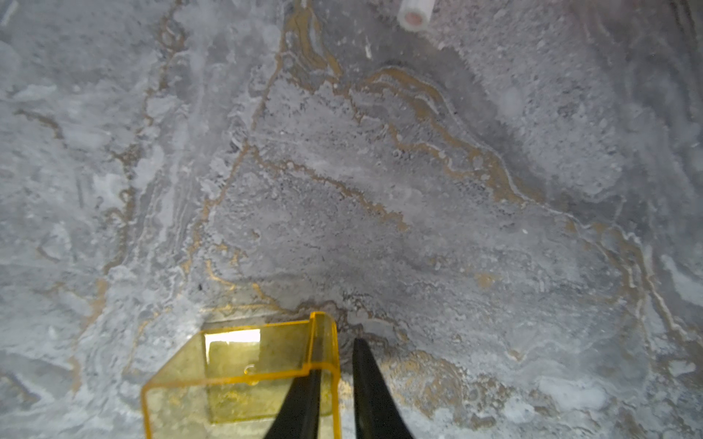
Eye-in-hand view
tool-frame move to the yellow translucent tray at 216,394 - left 5.3 centimeters, then down 2.2 centimeters, then back 0.1 centimeters
